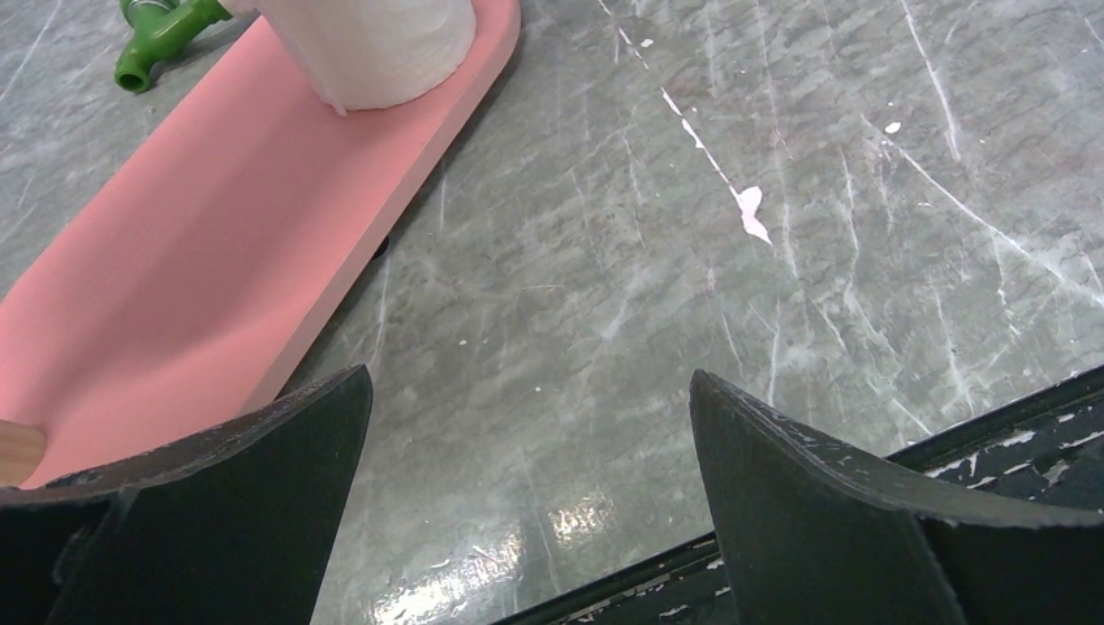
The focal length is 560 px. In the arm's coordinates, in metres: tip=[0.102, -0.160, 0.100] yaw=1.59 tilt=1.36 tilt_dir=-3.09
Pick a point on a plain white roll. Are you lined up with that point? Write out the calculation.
Plain white roll: at (378, 48)
Going straight down, the gripper lands at: (570, 461)
Gap right in the picture ≈ -0.086 m
Gap up in the picture ≈ 0.189 m
Picture right, in the arm's axes = (cos(yaw), sin(yaw)) = (cos(1.59), sin(1.59)) = (-0.019, 1.000)
Picture up, in the arm's axes = (-sin(yaw), cos(yaw)) = (-1.000, -0.019)
Move = gap right × picture right + gap up × picture up = -0.086 × (-0.019, 1.000) + 0.189 × (-1.000, -0.019) = (-0.187, -0.090) m
Target = tip + move = (0.102, -0.160) + (-0.187, -0.090) = (-0.085, -0.250) m
Distance to move = √((-0.187)² + (-0.090)²) = 0.208 m
Lined up (within 0.02 m)? 0.208 ≥ 0.02, so no
